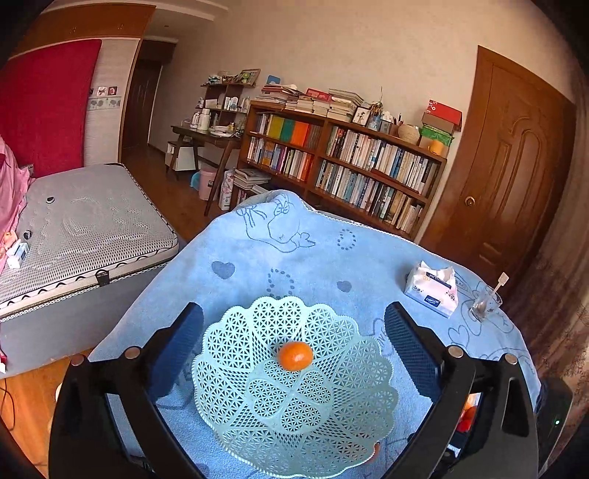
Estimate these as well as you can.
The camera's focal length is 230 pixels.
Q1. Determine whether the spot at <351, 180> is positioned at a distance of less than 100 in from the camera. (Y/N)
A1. Y

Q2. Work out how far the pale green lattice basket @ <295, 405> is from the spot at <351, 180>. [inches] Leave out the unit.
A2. 57

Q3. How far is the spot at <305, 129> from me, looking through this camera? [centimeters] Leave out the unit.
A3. 160

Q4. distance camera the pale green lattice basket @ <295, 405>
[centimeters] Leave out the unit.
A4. 20

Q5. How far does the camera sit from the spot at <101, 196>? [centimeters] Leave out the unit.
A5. 107

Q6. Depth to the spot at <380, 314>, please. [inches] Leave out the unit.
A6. 14

